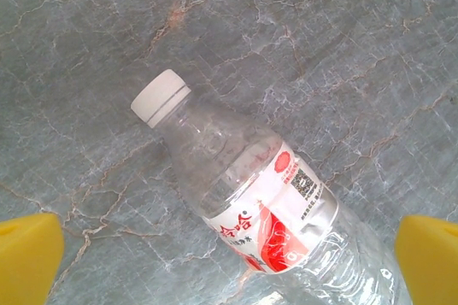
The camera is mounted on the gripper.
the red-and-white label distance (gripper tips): 8 centimetres
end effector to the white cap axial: 10 centimetres
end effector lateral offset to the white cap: left by 3 centimetres
